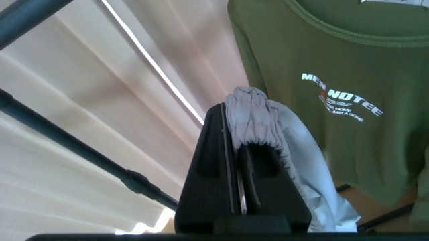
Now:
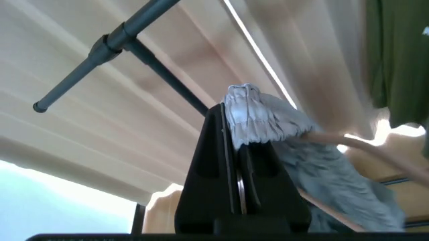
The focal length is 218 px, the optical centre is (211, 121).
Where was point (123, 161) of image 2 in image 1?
[11, 228]
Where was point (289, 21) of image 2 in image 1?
[201, 57]
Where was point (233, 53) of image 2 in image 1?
[146, 89]
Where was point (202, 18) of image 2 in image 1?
[105, 52]
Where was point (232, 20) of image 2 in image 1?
[139, 55]
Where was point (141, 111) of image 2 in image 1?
[36, 160]
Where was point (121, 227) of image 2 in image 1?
out of view
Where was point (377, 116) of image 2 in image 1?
hidden
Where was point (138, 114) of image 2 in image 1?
[32, 164]
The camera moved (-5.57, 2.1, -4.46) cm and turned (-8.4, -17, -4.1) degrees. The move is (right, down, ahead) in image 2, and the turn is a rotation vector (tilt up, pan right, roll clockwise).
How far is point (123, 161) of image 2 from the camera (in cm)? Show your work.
In image 1: (11, 228)
Lens distortion: small
Without the rotation = (11, 228) rotated by (8.4, 17, 4.1) degrees = (109, 166)
Disparity in x = 109 - 123 = -14 px
Pixels from centre = 109 - 211 = -102 px
Depth = (focal length × move right - pixels from centre × move ahead) / disparity = (218 × (-5.57) - (-102) × (-4.46)) / (-14) = (-1214.26 - 454.92) / (-14) = -1669.18 / (-14) = 119.2 cm
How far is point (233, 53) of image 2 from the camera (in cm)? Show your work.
In image 1: (146, 89)
Lens distortion: small
Without the rotation = (146, 89) rotated by (8.4, 17, 4.1) degrees = (215, 55)
Disparity in x = 215 - 233 = -18 px
Pixels from centre = 215 - 211 = 4 px
Depth = (focal length × move right - pixels from centre × move ahead) / disparity = (218 × (-5.57) - 4 × (-4.46)) / (-18) = (-1214.26 - (-17.84)) / (-18) = -1196.42 / (-18) = 66.5 cm
